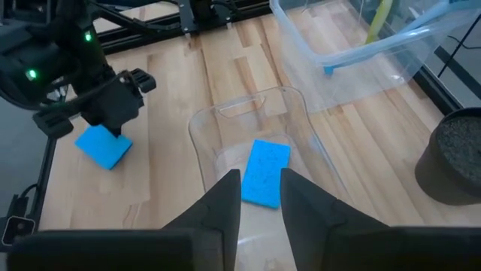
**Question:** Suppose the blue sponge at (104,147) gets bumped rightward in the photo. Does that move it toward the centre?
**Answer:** yes

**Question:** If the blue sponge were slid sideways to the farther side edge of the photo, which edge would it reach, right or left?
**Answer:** right

